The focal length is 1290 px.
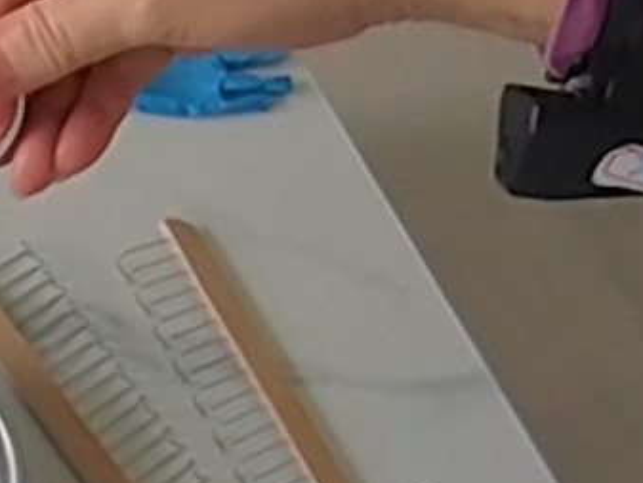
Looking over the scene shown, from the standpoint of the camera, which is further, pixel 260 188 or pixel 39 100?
pixel 260 188

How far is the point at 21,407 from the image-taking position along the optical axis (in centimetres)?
100.0

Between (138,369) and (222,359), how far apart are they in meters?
0.069

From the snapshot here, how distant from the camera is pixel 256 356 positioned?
104.0 centimetres

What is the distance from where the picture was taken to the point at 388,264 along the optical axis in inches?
43.07

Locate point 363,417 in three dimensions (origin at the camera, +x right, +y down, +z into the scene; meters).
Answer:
(0.033, 0.142, 1.049)

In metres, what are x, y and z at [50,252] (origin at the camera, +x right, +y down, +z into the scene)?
(-0.220, 0.009, 1.034)

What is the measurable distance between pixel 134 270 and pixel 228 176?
117mm

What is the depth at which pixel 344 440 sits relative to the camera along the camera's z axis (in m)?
1.036

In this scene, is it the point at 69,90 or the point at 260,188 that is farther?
the point at 260,188

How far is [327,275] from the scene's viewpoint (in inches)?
42.76

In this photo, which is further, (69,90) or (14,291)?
(14,291)

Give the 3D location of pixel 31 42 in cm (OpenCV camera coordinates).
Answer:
(-7.6, -5.2, 33.5)

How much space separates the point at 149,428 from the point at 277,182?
0.242m

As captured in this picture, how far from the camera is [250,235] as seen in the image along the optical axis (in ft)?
3.546

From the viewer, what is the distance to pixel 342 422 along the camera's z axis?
1042 mm

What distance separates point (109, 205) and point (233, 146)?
0.123 metres

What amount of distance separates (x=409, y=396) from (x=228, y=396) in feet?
0.493

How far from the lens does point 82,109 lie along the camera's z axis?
0.364 meters

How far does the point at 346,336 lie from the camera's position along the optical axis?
1071mm

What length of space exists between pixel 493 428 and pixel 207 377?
9.35 inches
